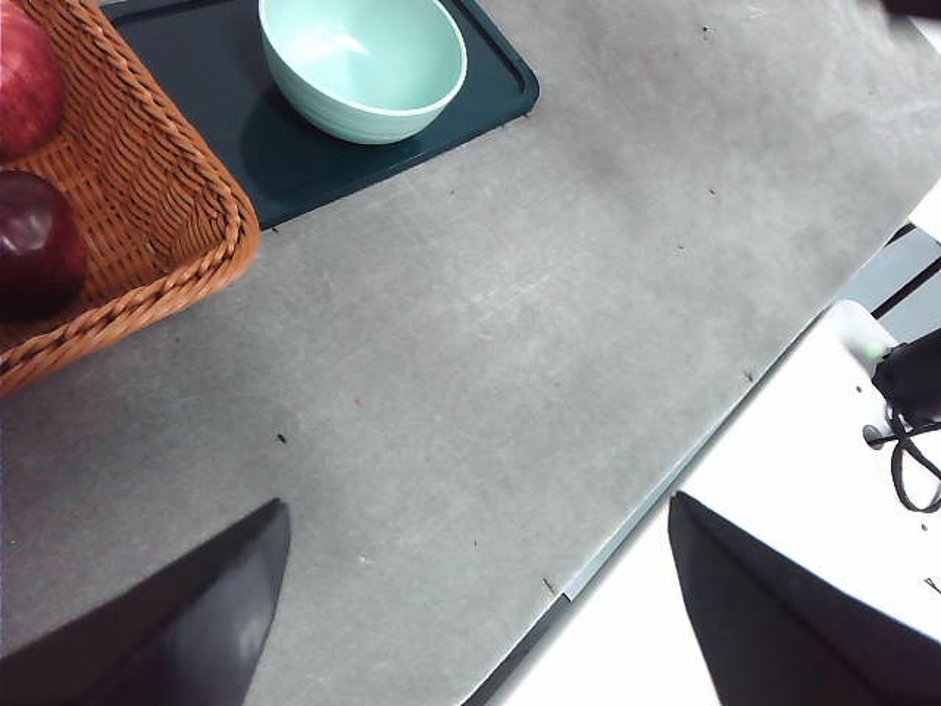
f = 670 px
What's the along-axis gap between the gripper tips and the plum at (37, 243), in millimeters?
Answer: Around 165 mm.
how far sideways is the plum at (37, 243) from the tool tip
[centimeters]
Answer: 18.1 cm left.
